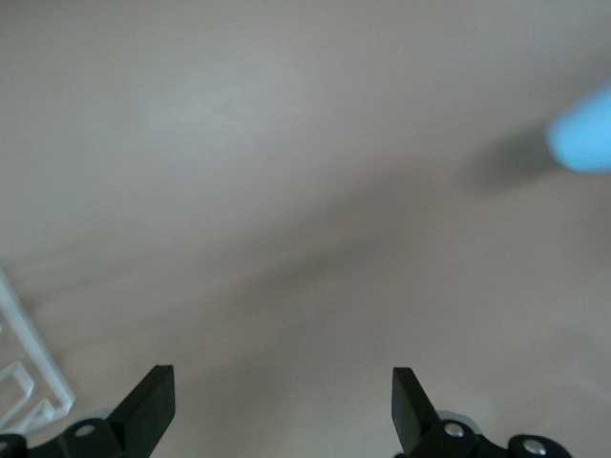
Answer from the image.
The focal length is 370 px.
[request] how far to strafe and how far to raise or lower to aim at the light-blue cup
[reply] Just 304 mm right and 150 mm up.
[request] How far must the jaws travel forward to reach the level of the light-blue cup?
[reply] Close to 247 mm.
